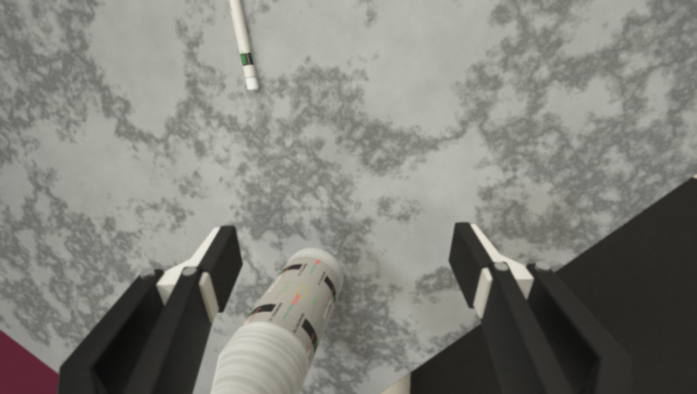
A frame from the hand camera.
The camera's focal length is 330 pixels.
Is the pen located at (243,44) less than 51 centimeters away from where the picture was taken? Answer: yes
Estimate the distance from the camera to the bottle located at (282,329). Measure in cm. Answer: 19.5 centimeters
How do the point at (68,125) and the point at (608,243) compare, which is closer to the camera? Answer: the point at (68,125)
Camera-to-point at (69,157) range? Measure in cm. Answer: 30.8 centimeters
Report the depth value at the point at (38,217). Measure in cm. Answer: 34.3 centimeters
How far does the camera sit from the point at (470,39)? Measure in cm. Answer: 20.9 centimeters
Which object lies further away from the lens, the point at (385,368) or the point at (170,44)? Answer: the point at (385,368)
